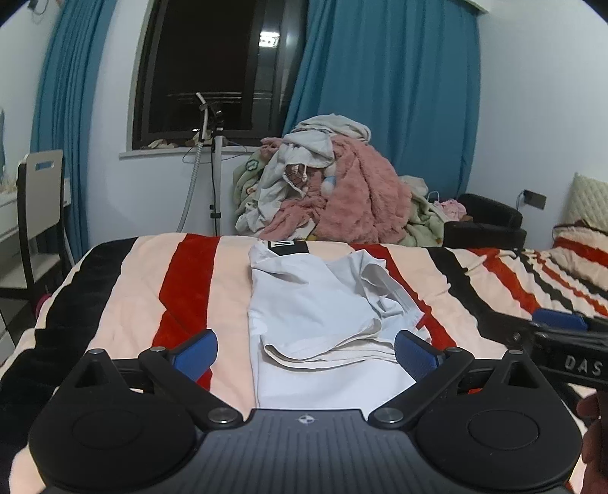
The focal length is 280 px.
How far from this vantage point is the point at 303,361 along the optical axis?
0.323m

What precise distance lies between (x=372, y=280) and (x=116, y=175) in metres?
1.670

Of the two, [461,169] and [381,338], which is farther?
[461,169]

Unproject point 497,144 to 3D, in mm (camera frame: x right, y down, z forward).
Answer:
(1339, -851, 1525)

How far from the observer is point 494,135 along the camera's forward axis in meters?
1.531

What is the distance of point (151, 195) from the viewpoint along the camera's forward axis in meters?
1.475

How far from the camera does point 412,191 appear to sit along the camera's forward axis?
1.346m

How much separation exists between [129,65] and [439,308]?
195.3cm

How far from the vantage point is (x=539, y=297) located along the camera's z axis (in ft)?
1.861

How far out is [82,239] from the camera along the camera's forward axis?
1.371 metres

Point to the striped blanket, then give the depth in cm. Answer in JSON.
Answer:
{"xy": [160, 296], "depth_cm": 39.9}

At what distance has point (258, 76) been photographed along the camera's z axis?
1467 mm

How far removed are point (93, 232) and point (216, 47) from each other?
1412mm

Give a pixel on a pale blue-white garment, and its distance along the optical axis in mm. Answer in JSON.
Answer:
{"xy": [319, 315], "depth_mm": 403}

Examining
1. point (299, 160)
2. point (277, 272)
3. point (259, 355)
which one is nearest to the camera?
point (259, 355)

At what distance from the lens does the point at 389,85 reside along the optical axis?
1478 millimetres

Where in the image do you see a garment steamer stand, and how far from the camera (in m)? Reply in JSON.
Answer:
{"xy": [215, 179], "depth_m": 1.247}

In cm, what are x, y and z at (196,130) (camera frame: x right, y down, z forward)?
(-67.5, -82.2, 149.1)

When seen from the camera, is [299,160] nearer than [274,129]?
Yes

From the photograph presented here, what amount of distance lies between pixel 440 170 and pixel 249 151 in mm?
1317

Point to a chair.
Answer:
(38, 213)
